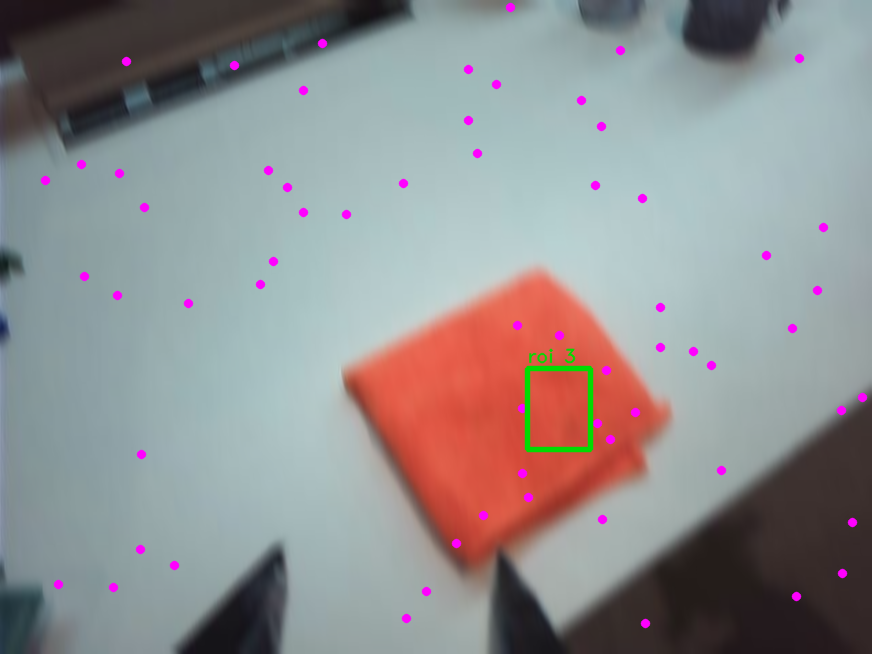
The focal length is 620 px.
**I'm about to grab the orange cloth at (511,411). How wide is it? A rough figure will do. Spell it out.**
Sixteen centimetres

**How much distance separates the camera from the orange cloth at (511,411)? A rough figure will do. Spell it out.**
Thirty-seven centimetres

